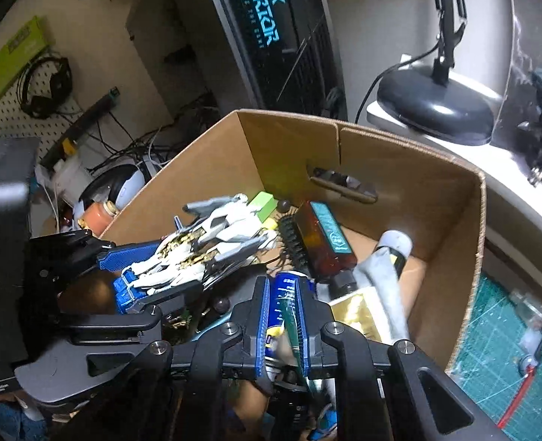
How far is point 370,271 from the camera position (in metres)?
0.206

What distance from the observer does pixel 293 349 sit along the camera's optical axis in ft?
0.562

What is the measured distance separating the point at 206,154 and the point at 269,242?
12.9cm

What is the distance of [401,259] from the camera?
0.696ft

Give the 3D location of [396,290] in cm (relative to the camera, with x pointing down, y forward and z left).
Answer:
(6.1, 17.2, -10.9)

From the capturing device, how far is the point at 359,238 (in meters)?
0.281

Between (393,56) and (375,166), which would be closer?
(375,166)

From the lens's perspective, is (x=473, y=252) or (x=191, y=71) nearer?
(x=473, y=252)

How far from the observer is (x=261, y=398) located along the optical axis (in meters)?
0.192

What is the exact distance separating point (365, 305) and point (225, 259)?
11.5cm

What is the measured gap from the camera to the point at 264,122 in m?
0.242

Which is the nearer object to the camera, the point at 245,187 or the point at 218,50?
the point at 218,50

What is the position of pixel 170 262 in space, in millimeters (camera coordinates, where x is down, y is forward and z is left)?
(30, 155, 73)

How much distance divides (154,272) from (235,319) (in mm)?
94

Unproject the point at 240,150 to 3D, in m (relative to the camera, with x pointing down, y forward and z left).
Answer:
(-0.089, 0.284, 0.039)

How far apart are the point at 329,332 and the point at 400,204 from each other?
0.178 meters

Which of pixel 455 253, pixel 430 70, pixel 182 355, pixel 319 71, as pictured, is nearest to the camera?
pixel 182 355

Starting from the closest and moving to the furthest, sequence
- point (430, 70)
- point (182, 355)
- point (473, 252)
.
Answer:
point (182, 355) → point (473, 252) → point (430, 70)

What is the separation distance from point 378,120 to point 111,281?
32.3 centimetres

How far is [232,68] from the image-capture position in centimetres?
22.1

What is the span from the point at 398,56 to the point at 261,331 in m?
0.419

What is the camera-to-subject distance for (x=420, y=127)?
0.176m

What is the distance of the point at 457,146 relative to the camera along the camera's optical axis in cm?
15.7
